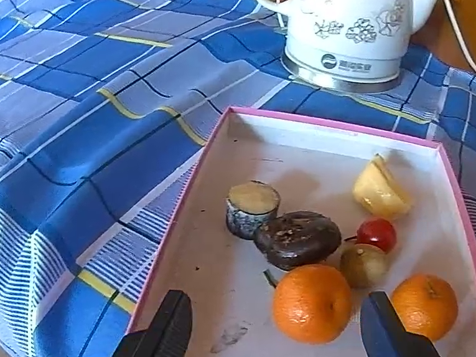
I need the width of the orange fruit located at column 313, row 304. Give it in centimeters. Approx. 4.0 centimeters.
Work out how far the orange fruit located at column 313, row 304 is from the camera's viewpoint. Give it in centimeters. Approx. 17.7 centimeters.
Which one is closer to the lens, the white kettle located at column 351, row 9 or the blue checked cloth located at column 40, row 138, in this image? The blue checked cloth.
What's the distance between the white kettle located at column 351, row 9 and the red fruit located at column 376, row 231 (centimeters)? Approx. 25.7 centimeters.
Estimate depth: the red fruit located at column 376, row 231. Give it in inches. Approx. 9.3 inches.
